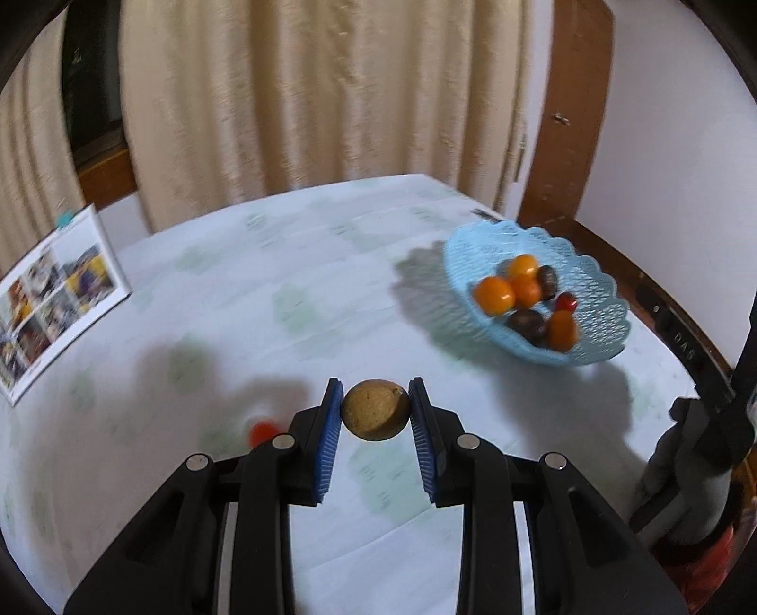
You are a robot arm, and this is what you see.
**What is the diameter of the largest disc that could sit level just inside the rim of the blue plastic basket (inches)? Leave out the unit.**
7.9

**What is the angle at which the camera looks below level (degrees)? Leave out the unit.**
44

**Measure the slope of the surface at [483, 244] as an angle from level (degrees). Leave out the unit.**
54

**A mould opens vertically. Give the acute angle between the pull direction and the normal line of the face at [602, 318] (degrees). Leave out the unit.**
49

